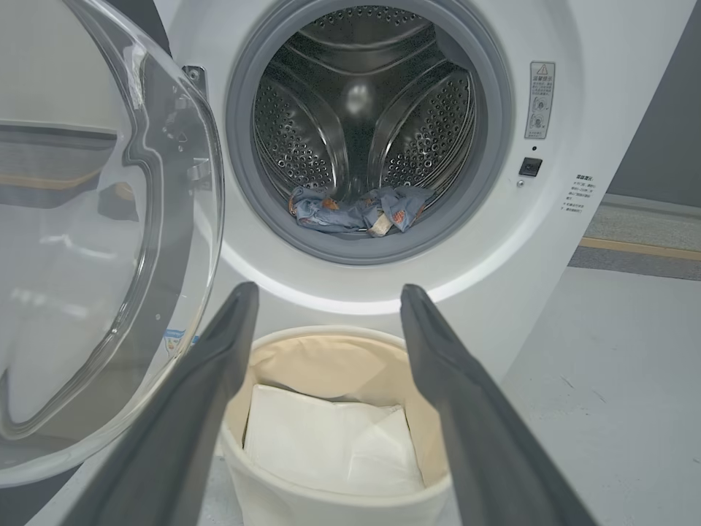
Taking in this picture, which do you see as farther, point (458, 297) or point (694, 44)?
point (694, 44)

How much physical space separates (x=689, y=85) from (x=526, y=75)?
1.301 m

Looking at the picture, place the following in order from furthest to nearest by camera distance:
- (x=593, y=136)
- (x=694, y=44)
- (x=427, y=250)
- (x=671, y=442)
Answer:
(x=694, y=44) → (x=671, y=442) → (x=427, y=250) → (x=593, y=136)

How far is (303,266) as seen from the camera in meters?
0.507

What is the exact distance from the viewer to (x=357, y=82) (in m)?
0.681

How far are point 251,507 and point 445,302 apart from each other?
34.5cm

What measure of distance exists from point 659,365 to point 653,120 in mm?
882

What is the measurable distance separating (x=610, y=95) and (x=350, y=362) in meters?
0.466

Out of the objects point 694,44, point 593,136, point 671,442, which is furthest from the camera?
point 694,44

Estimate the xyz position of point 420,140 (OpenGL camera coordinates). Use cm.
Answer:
(14.6, 25.2, -73.3)

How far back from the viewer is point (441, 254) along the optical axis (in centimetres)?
49.7

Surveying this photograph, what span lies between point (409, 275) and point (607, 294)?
0.933m

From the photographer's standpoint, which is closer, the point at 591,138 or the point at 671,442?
the point at 591,138

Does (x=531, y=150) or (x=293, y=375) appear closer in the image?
(x=531, y=150)

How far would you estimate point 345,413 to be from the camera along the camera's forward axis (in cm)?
55.9

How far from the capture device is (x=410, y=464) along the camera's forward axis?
493mm

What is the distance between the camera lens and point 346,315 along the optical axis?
1.747 feet

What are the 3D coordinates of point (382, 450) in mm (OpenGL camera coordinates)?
(45, -270, -514)

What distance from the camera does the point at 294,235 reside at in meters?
0.484

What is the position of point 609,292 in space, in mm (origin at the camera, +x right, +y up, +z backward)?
(812, -94, -1118)

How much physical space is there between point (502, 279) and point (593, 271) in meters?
0.964

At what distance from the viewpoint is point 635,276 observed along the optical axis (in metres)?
1.229

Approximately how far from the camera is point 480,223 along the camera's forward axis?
1.536 ft
